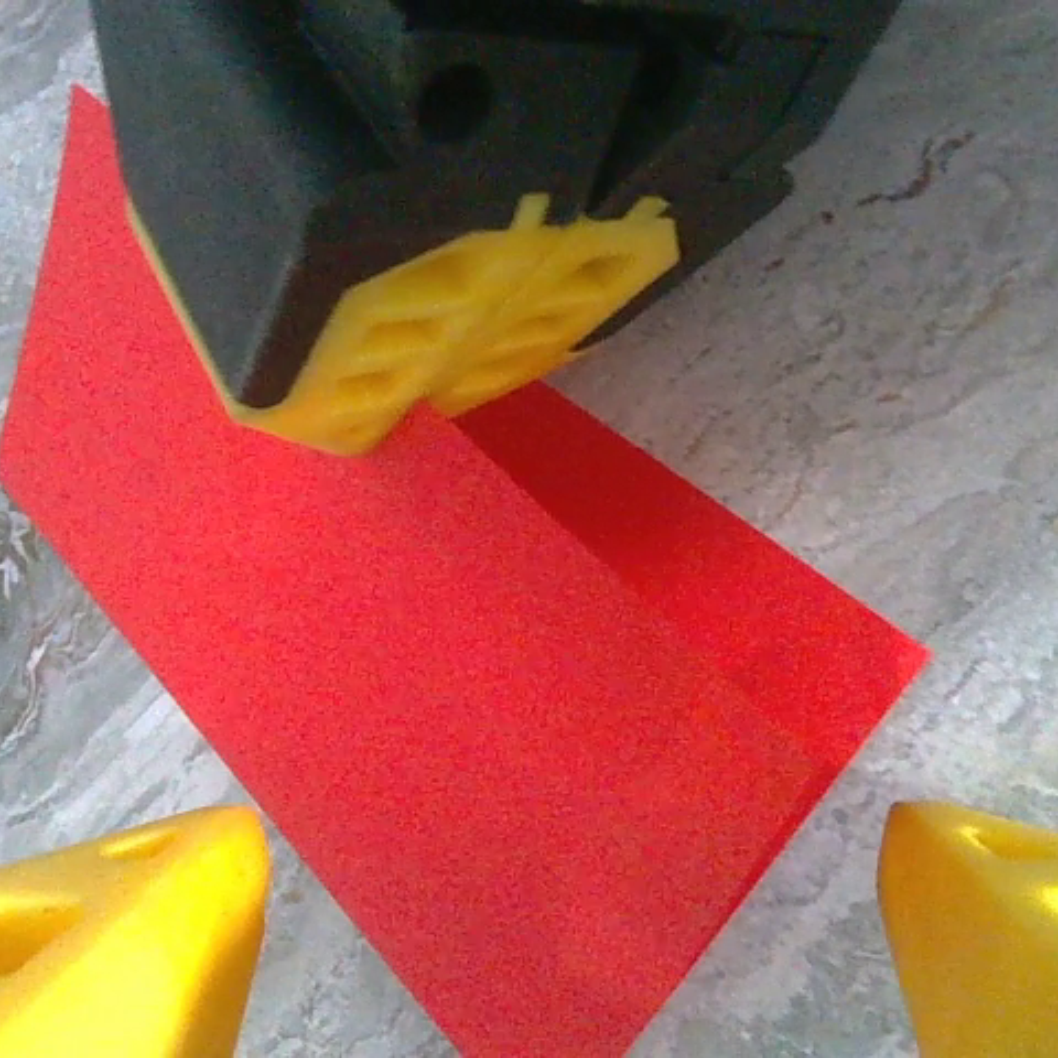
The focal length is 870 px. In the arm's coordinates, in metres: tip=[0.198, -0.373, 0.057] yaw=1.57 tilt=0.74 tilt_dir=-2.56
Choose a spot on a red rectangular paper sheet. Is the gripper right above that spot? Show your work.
Red rectangular paper sheet: at (530, 695)
Where the gripper would land: (632, 828)
Error right in the picture ≈ -0.013 m
Error up in the picture ≈ 0.016 m
Picture right, in the arm's axes = (cos(yaw), sin(yaw)) = (cos(1.57), sin(1.57)) = (0.001, 1.000)
Picture up, in the arm's axes = (-sin(yaw), cos(yaw)) = (-1.000, 0.001)
Move = error right × picture right + error up × picture up = -0.013 × (0.001, 1.000) + 0.016 × (-1.000, 0.001) = (-0.016, -0.013) m
New position = tip + move = (0.198, -0.373) + (-0.016, -0.013) = (0.182, -0.386) m
Distance to move = √((-0.016)² + (-0.013)²) = 0.021 m
Lined up (within 0.02 m)? 0.021 ≥ 0.02, so no
